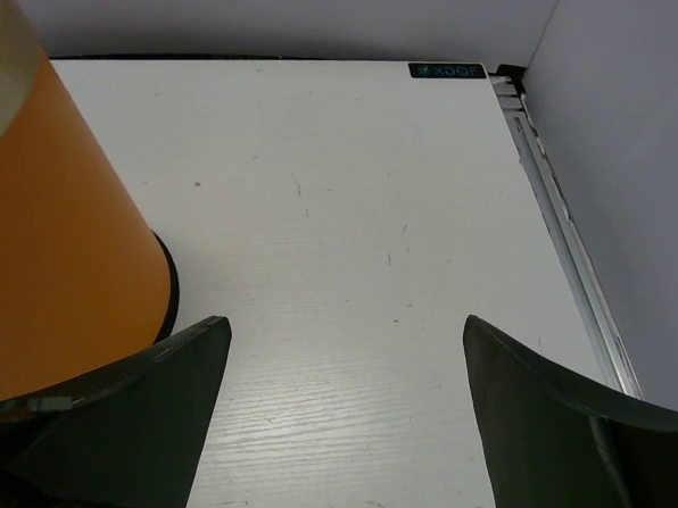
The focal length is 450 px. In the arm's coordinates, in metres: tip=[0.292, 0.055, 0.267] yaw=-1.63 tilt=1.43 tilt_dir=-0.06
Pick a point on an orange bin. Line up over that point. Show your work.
Orange bin: at (89, 281)
Going straight down, the gripper lands at: (336, 457)
Offset right in the picture ≈ -0.166 m
Offset up in the picture ≈ 0.082 m
Picture right, in the arm's axes = (cos(yaw), sin(yaw)) = (cos(-1.63), sin(-1.63)) = (-0.059, -0.998)
Picture up, in the arm's axes = (-sin(yaw), cos(yaw)) = (0.998, -0.059)
Move = offset right * picture right + offset up * picture up = -0.166 * (-0.059, -0.998) + 0.082 * (0.998, -0.059) = (0.092, 0.161) m
Goal = tip + move = (0.292, 0.055) + (0.092, 0.161) = (0.384, 0.216) m
Length of the move = sqrt(0.092^2 + 0.161^2) = 0.185 m
Lined up before moving (within 0.02 m)? 0.185 >= 0.02, so no
